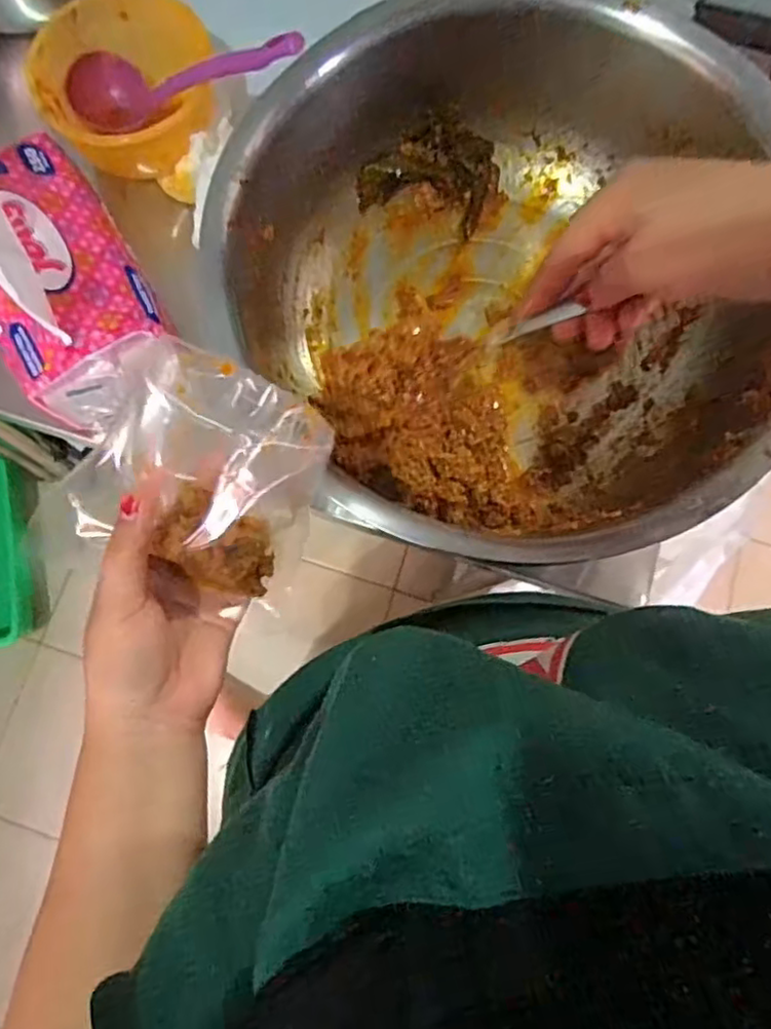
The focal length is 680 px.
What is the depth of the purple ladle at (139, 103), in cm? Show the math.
Edge pixels: (65, 76), (300, 53)
True size ≈ 17.8 cm
Size in pixels = √((300 − 65)² + (76 − 53)²) = 236 px
Depth = focal length × true size / size in pixels = 680 × 17.8 / 236 = 51.3 cm
